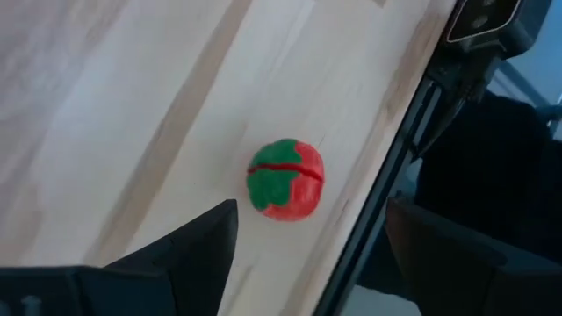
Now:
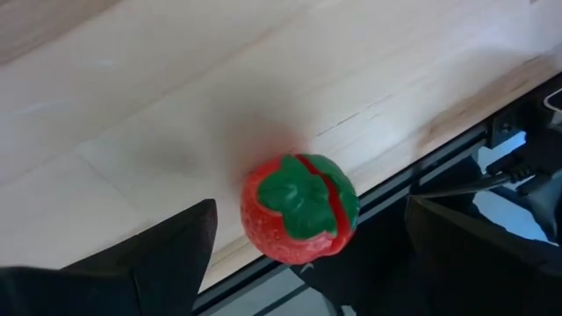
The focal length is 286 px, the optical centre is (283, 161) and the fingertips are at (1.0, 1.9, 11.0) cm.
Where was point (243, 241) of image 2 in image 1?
[319, 249]
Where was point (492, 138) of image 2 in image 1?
[441, 82]
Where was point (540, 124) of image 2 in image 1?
[459, 54]
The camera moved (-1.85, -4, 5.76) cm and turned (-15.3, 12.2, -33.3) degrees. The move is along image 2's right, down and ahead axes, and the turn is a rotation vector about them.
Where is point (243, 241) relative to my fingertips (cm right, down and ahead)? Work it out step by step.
Match in image 1: (319, 249)
Lens distortion: small
With the camera's turn undone = (319, 249) rotated by (15.3, -12.2, 33.3) degrees = (229, 162)
Shift in y = 162 - 241 = -79 px
Pixels from centre = 162 - 161 = 1 px
Depth = (focal length · move down - pixels from centre · move ahead) / shift = (286 · (-4) - 1 · 5.76) / (-79) = (-1144 - 5.76) / (-79) = -1149.76 / (-79) = 14.6 cm
Right of the camera = (x - centre x) · depth / focal length = (243 - 283) · 14.6 / 286 = -2.0 cm
Down from the camera = (y - centre y) · depth / focal length = (241 - 161) · 14.6 / 286 = 4.1 cm
From the fingertips = (right, down, depth) - fingertips = (-2.0, 4.1, 14.6) - (1.0, 1.9, 11.0) = (-3.0, 2.2, 3.6) cm
Between the fingers? no
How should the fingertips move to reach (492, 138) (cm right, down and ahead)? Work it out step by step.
Match in image 1: (441, 82)
Lens distortion: small
With the camera's turn undone = (441, 82) rotated by (15.3, -12.2, 33.3) degrees = (416, 93)
Shift in x = 416 - 492 = -76 px
Pixels from centre = 416 - 283 = 133 px
Depth = (focal length · move right - pixels from centre · move ahead) / shift = (286 · (-1.85) - 133 · 5.76) / (-76) = (-529.1 - 766.08) / (-76) = -1295.18 / (-76) = 17.0 cm
Right of the camera = (x - centre x) · depth / focal length = (492 - 283) · 17.0 / 286 = 12.4 cm
Down from the camera = (y - centre y) · depth / focal length = (138 - 161) · 17.0 / 286 = -1.4 cm
From the fingertips = (right, down, depth) - fingertips = (12.4, -1.4, 17.0) - (1.0, 1.9, 11.0) = (11.4, -3.3, 6.0) cm
Between the fingers? no
